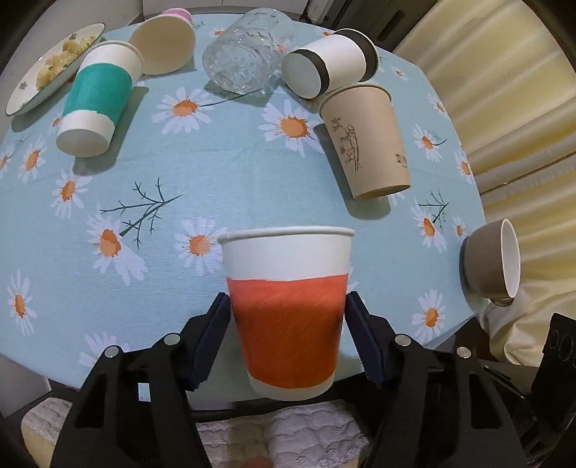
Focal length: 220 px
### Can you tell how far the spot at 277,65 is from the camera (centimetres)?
16.5cm

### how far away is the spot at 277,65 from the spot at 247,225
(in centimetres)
15.8cm

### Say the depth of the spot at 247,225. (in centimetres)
16.2cm

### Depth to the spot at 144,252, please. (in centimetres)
13.6cm

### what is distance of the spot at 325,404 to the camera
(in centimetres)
38.7cm

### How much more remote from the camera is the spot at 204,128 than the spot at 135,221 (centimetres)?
2.8cm

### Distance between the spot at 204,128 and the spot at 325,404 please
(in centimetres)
53.0cm

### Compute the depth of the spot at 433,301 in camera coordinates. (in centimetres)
20.2cm

